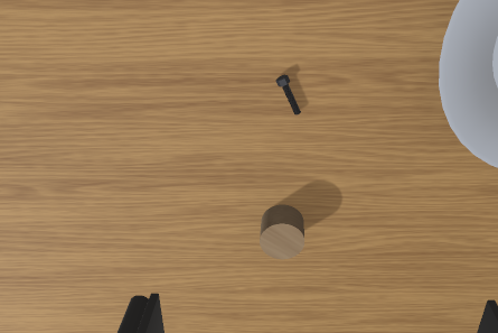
Lining my fingers up with the cylinder takes a sideways move of 0.011 metres left.
To bring the tool in line with point <442, 219>, nudge it right.
Measured along the approach axis, the fingertips are short of point <442, 219> by 0.182 metres.
To line the gripper up with the bolt, it should move 0.010 metres left and 0.002 metres up.
With the gripper as reference, point <323, 316> sits to the right.
